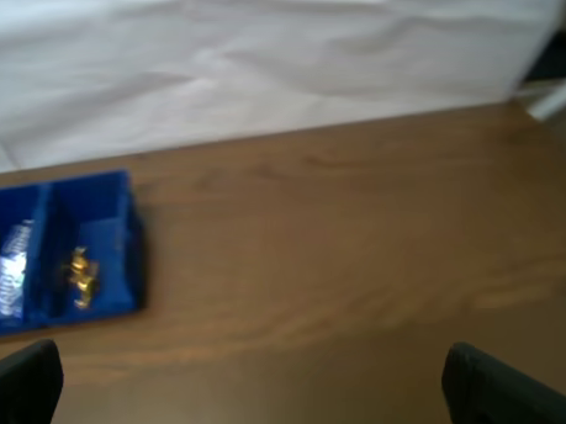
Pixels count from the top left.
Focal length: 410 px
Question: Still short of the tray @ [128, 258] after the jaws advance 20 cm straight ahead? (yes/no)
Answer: yes

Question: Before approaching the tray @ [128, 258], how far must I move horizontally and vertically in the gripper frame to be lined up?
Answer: left 5.6 in, then down 6.7 in

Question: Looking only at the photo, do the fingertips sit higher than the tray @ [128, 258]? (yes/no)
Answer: no

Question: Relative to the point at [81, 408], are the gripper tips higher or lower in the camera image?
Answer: higher

